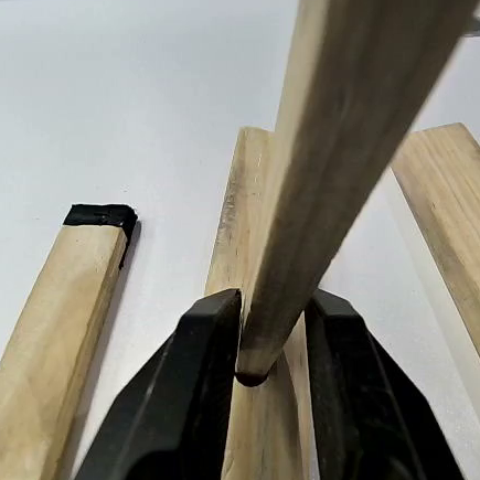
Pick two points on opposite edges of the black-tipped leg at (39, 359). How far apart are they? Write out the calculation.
Actual size ≈ 3.0 cm
Edges: (6, 348), (88, 377)
Size in pixels = √((88 − 6)² + (377 − 348)²) = 87 px
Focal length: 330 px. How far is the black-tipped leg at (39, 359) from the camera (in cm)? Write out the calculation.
Depth = focal length × actual size / size in pixels = 330 × 3.0 / 87 = 11.4 cm
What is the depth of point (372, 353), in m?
0.066
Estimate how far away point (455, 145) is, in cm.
17.9
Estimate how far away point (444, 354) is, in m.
0.133
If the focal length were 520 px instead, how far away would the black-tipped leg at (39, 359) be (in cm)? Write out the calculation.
Depth = focal length × actual size / size in pixels = 520 × 3.0 / 87 = 17.9 cm
